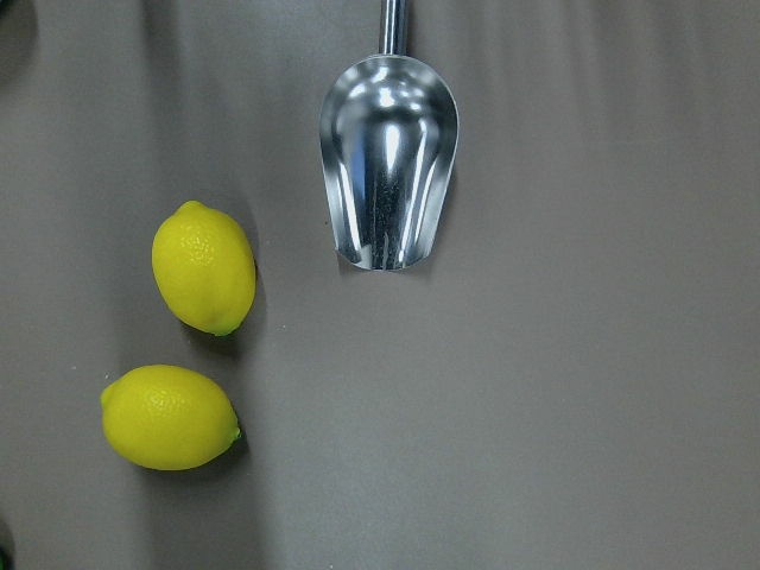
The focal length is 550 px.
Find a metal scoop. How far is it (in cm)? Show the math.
Location: (388, 121)
Edge pixels: (321, 134), (457, 134)
Size in the image = 457 - 321 = 136 px
True size ~ 9.5 cm
Distance = focal length * true size / size in the image = 550 * 9.5 / 136 = 38.4 cm
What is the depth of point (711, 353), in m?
0.425
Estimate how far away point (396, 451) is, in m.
0.414
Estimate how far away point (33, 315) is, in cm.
40.2
